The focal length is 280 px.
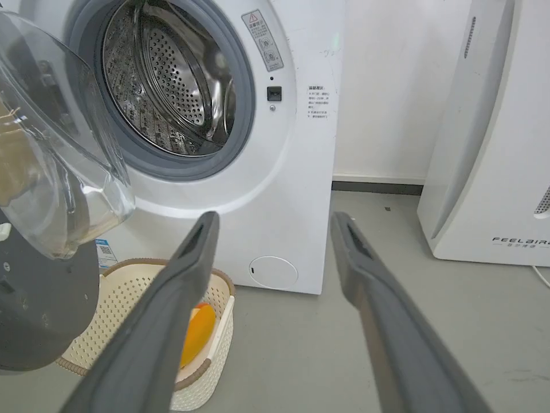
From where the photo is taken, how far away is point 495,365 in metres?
0.541

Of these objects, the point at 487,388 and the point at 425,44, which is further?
the point at 425,44

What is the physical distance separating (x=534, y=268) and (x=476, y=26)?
0.613 m

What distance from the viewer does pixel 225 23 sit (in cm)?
39.2

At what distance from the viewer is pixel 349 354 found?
1.898 feet

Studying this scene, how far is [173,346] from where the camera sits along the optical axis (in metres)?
0.069

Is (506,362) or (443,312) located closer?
(506,362)

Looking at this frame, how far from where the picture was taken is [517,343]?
1.877ft

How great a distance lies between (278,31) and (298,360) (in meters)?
0.586

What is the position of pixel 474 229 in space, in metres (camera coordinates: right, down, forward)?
(0.481, 0.056, 0.681)

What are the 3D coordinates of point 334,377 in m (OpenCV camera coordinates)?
(0.114, 0.330, 0.544)

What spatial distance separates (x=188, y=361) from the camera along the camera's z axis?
534 mm

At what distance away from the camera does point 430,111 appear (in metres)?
0.861

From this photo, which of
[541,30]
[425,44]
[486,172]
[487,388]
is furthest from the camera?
[425,44]

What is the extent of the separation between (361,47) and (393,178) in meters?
0.444

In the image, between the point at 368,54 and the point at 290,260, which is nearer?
the point at 290,260

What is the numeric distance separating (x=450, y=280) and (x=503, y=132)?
0.378 metres

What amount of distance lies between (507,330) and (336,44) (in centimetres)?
67.7

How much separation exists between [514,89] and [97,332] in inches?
35.73

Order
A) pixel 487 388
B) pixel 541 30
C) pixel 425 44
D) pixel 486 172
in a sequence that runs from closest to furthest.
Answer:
pixel 541 30 → pixel 487 388 → pixel 486 172 → pixel 425 44

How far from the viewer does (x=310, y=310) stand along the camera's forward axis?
66.7 cm

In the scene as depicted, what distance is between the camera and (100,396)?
0.052 metres

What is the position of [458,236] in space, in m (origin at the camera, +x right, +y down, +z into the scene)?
(0.457, 0.075, 0.706)
